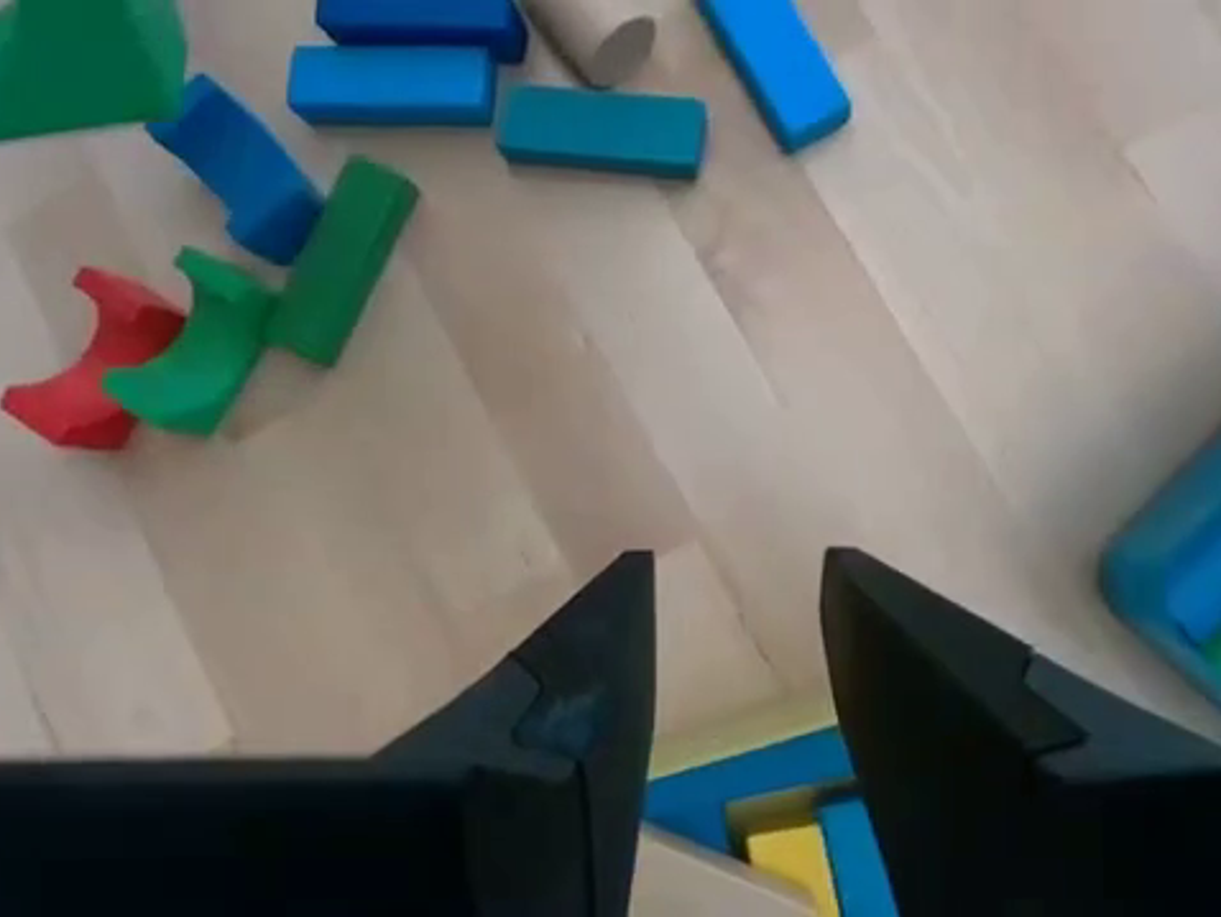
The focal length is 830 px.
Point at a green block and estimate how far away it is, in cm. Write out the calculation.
Location: (338, 266)
Edge pixels: (296, 354), (388, 168)
Span in the image = √((388 - 296)² + (354 - 168)²) = 208 px
Physical span ≈ 7.5 cm
Distance from the camera = focal length · physical span / span in the image = 830 · 7.5 / 208 = 29.9 cm
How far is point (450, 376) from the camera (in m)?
0.304
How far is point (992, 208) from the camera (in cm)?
28.3
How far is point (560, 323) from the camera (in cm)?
30.0
